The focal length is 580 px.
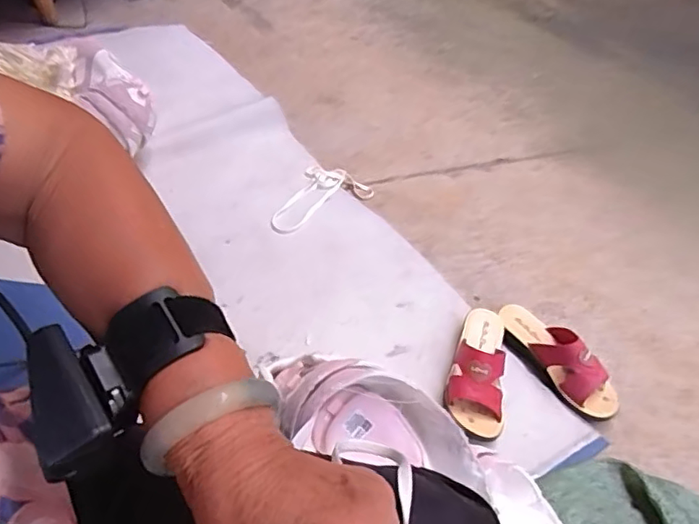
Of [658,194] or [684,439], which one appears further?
[658,194]

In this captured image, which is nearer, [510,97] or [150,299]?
[150,299]

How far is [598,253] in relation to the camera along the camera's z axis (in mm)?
1200

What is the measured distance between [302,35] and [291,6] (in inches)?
8.91

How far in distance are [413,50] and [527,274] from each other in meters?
0.88

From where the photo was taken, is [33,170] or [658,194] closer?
[33,170]

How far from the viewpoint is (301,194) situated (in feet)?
3.97

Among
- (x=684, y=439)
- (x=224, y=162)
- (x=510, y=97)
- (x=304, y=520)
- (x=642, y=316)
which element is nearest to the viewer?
(x=304, y=520)

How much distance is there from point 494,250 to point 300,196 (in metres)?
0.41

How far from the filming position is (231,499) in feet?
0.72

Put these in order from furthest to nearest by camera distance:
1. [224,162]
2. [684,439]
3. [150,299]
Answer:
[224,162], [684,439], [150,299]

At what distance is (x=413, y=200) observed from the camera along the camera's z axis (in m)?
1.22

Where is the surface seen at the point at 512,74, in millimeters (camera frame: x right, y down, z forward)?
(464, -535, 1677)

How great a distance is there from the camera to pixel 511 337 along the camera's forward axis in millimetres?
980

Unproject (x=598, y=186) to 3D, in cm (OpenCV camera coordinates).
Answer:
(58.8, -17.9, 139.9)

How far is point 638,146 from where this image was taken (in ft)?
5.19

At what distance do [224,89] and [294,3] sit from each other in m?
0.50

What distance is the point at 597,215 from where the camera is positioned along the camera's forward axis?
4.295 feet

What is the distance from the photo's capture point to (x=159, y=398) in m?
0.25

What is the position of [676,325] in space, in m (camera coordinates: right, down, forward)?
(0.588, 0.115, 1.072)

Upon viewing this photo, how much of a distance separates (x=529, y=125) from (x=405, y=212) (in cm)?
52.4

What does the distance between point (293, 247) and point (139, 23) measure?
3.407 feet

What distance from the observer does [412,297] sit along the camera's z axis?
3.381 feet
